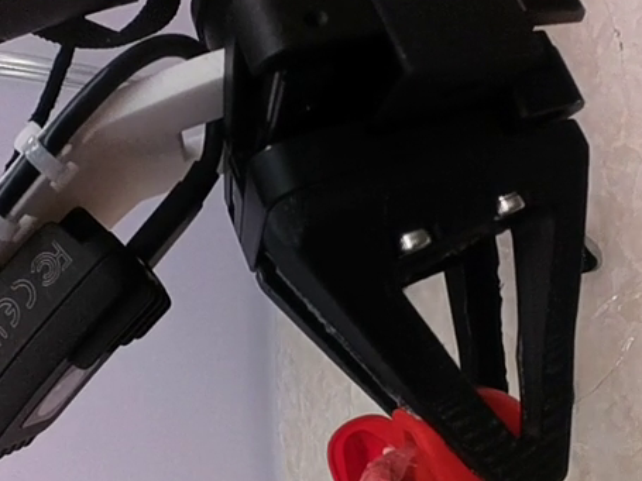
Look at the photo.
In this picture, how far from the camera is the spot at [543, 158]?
9.0 centimeters
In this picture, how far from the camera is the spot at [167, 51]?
8.7 centimeters
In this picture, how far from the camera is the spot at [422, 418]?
9.2 centimeters
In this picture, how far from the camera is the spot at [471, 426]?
8.8 centimeters
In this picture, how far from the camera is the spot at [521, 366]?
9.9 centimeters
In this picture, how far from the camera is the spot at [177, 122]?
9.4 centimeters
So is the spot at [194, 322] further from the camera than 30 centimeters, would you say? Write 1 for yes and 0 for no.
1
